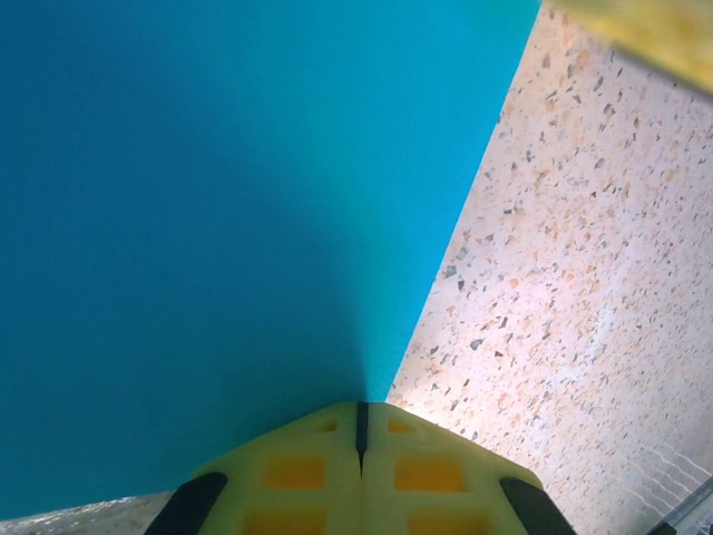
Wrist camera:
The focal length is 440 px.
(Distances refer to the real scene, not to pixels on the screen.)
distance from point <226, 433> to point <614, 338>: 0.14 metres
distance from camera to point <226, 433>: 0.08 metres
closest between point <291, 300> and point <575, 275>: point <291, 300>
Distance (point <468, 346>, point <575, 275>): 0.04 metres
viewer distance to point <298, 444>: 0.07 metres
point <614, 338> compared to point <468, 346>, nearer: point <468, 346>
